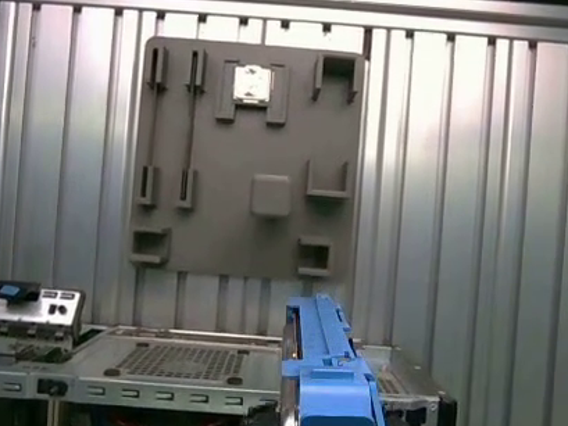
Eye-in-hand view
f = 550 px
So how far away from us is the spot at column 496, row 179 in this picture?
Around 52.4 cm.

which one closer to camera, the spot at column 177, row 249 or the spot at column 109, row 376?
The spot at column 109, row 376.

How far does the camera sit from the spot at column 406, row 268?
Around 52.1 cm.

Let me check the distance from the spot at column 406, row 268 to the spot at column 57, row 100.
Around 36.8 cm.

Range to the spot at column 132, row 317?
Around 51.9 cm.

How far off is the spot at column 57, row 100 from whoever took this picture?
Around 52.5 cm.

